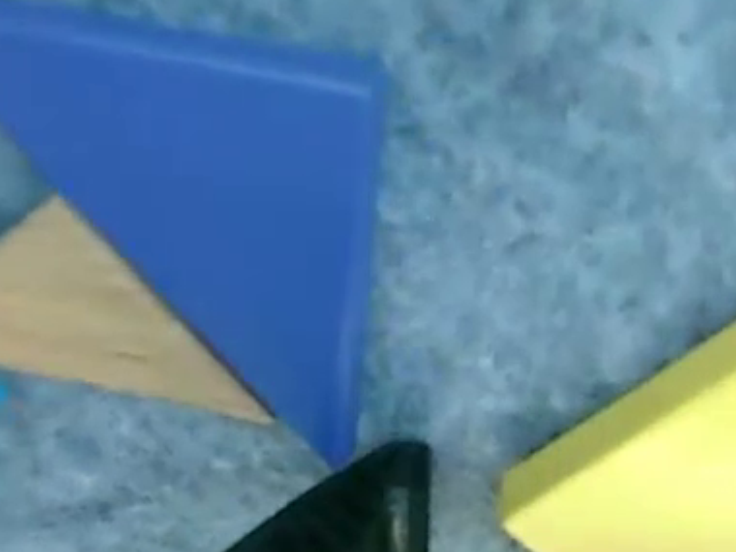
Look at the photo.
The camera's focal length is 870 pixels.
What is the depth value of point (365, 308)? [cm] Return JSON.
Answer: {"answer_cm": 9.3}
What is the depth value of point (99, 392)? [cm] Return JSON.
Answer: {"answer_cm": 12.0}
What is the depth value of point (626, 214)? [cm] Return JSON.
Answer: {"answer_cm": 9.0}
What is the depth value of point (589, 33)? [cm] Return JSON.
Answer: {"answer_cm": 8.2}
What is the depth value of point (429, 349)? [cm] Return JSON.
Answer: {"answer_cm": 10.4}
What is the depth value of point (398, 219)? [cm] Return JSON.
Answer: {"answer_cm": 9.6}
